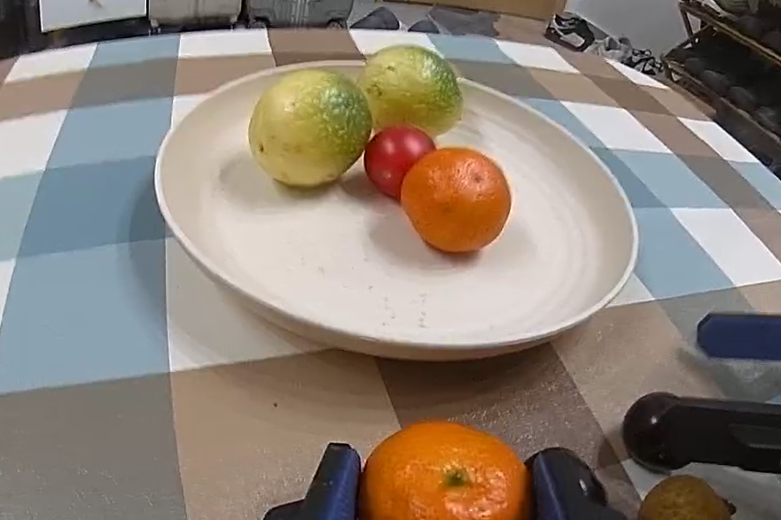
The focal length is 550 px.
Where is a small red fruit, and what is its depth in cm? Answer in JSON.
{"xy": [397, 160], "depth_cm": 24.8}
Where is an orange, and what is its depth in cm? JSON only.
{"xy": [446, 504], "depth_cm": 10.7}
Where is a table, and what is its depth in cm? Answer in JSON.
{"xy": [45, 331], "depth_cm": 17.1}
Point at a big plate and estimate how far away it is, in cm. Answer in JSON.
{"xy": [550, 305], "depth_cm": 23.5}
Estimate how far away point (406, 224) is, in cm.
25.7
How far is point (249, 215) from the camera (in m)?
0.24
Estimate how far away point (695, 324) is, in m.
0.27
